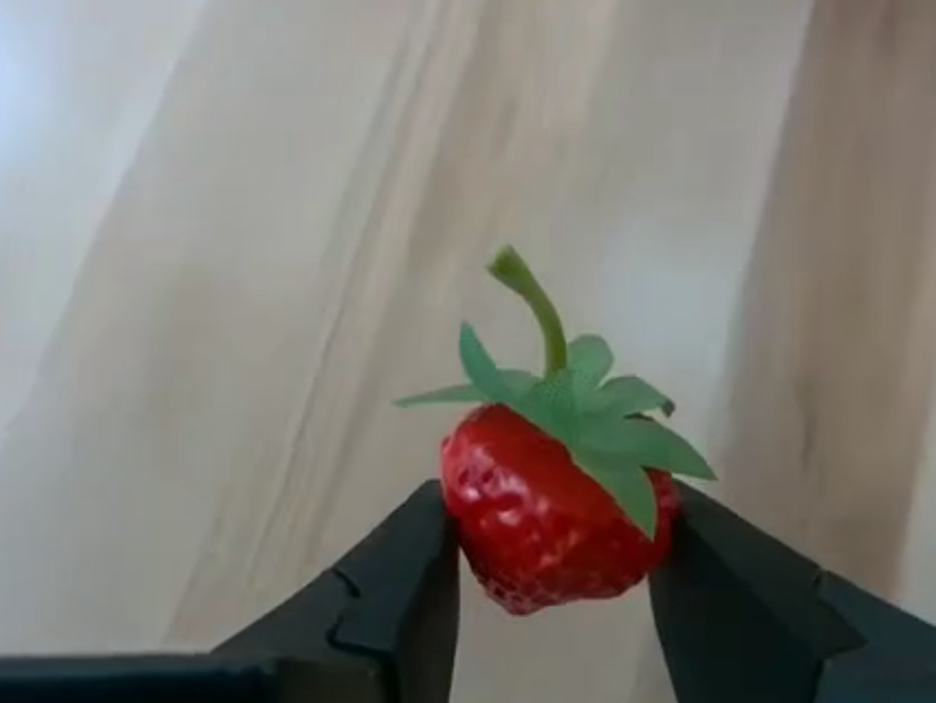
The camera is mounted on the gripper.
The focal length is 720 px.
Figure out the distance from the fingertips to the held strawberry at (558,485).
0.025 m
